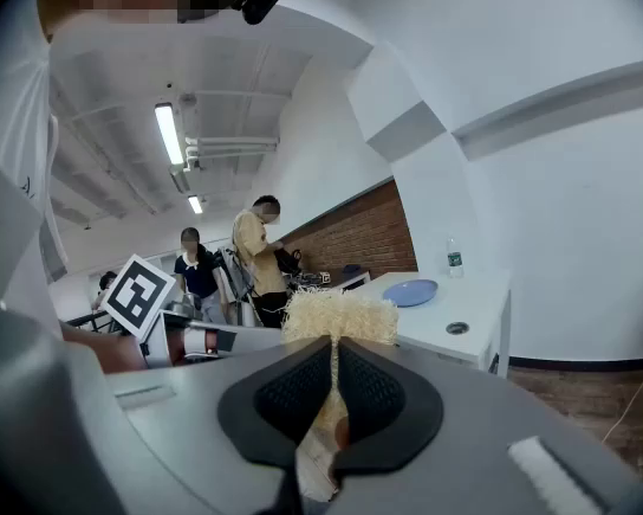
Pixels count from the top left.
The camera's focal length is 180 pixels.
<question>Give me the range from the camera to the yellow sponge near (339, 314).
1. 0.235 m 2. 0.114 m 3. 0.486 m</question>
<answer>2</answer>
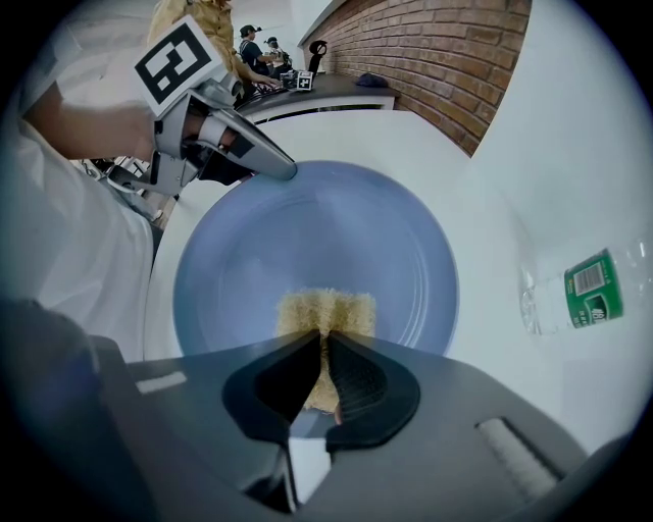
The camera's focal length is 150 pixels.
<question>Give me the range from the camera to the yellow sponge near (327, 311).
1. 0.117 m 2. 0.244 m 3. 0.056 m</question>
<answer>1</answer>
